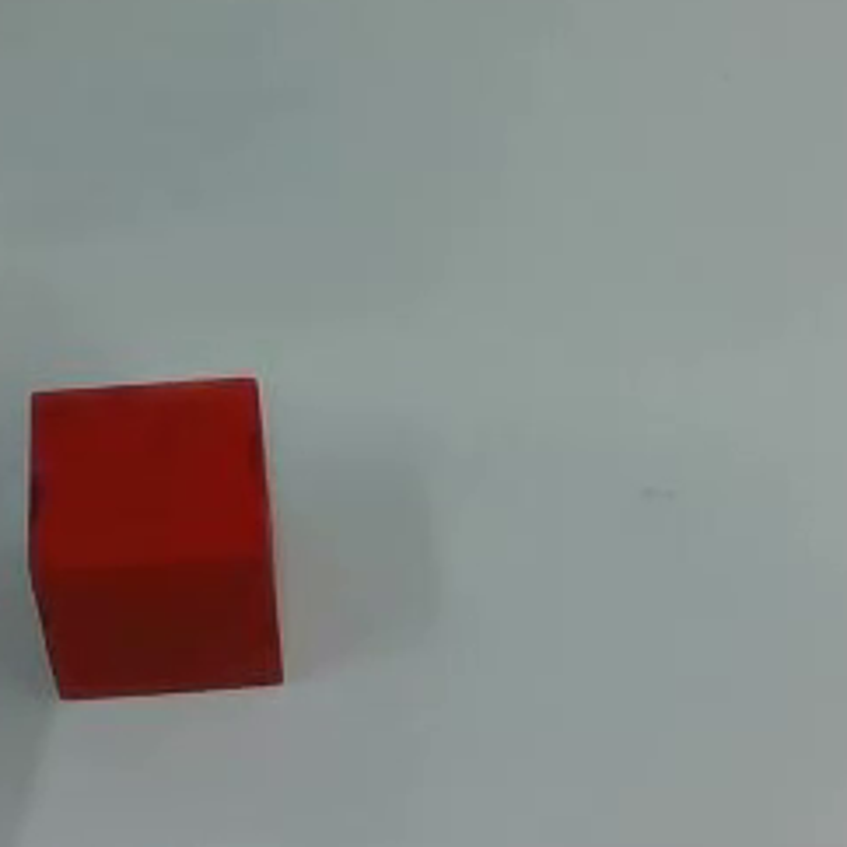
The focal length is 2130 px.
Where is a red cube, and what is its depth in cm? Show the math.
Position in the image: (152, 540)
Endpoints: (139, 387), (162, 694)
Span in the image = √((162 − 139)² + (694 − 387)²) = 308 px
True span ≈ 6.7 cm
Depth = focal length × true span ÷ span in the image = 2130 × 6.7 ÷ 308 = 46.3 cm
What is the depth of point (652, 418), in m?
0.510
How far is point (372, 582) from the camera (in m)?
0.483
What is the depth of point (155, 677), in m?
0.462
